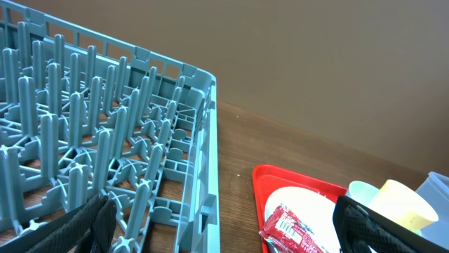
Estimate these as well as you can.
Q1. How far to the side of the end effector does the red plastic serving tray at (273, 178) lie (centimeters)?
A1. 9 to the right

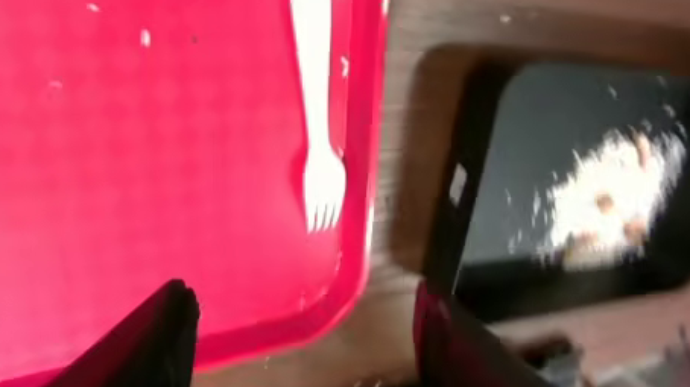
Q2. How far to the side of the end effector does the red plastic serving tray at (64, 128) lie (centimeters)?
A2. 12 to the left

